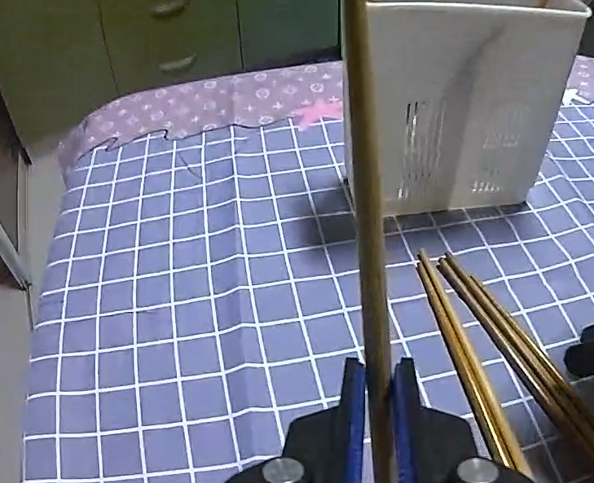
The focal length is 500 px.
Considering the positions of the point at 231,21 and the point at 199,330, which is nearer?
the point at 199,330

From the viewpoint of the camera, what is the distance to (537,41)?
0.803 ft

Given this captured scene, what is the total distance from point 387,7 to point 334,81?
253 millimetres

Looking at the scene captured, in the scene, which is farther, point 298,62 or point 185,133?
point 298,62

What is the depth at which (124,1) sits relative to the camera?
1437 millimetres

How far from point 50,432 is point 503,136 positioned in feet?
1.090

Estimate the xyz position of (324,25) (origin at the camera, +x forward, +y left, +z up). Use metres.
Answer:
(1.832, -0.087, 0.842)

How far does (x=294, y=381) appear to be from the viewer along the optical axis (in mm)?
269

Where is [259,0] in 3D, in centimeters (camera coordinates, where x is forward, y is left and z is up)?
(164.5, 15.8, 85.5)

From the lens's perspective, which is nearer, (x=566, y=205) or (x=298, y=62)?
(x=566, y=205)

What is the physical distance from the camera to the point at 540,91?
0.894ft

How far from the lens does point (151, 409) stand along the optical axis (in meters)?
0.262

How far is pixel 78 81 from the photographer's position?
1.569 m

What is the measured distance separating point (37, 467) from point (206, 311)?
0.470 feet

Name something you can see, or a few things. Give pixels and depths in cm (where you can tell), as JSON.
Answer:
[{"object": "table", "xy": [184, 288], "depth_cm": 31.9}, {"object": "wooden chopstick", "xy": [367, 175]}, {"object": "white utensil holder", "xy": [459, 90], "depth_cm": 27.1}]

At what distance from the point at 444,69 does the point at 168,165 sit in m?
0.244

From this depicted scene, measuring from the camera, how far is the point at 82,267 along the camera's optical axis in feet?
1.113

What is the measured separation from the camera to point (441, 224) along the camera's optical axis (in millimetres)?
340
